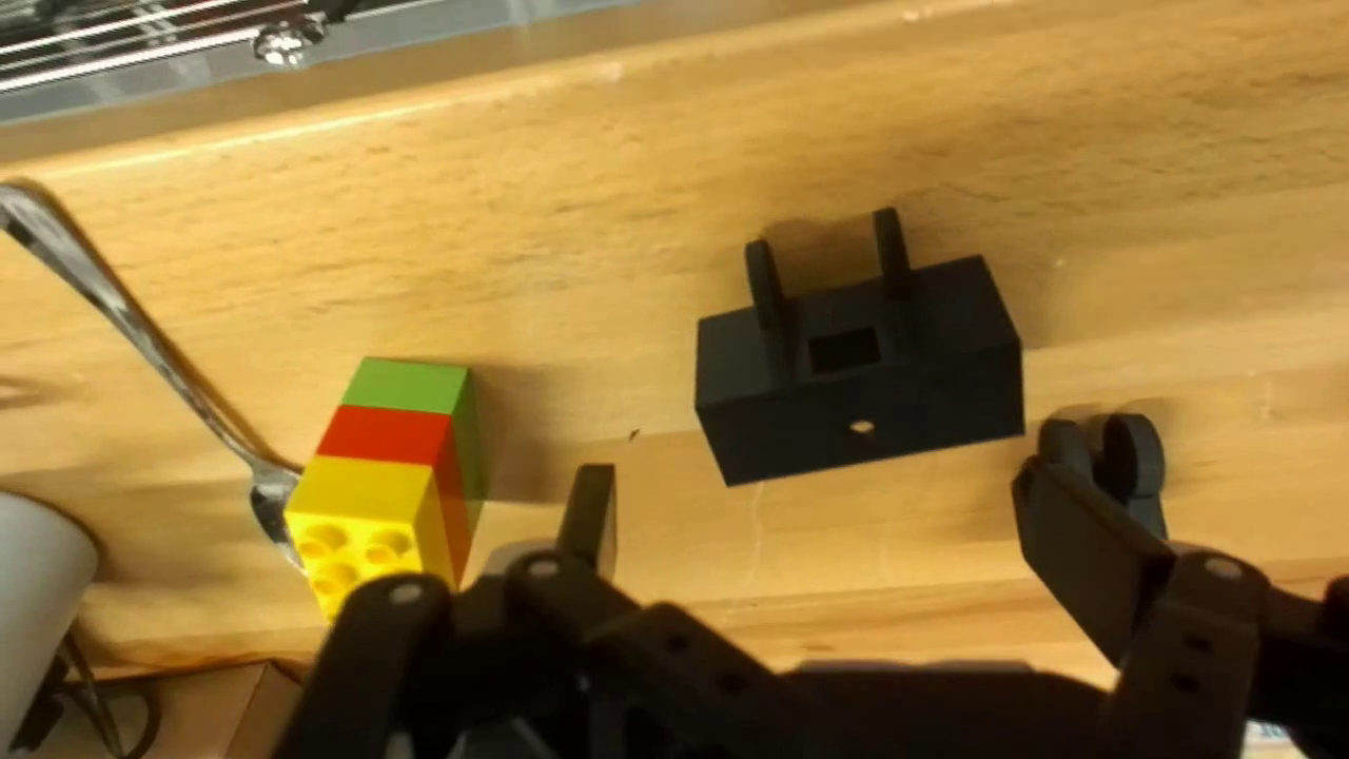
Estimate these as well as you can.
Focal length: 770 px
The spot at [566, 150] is 0.000 meters above the table.
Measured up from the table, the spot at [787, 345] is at 0.029 meters.
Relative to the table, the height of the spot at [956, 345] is 0.040 meters.
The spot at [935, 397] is 0.044 meters above the table.
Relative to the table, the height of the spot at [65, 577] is 0.018 meters.
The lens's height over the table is 0.170 meters.
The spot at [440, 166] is 0.000 meters above the table.
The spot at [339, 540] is 0.059 meters above the table.
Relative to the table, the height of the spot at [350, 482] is 0.046 meters.
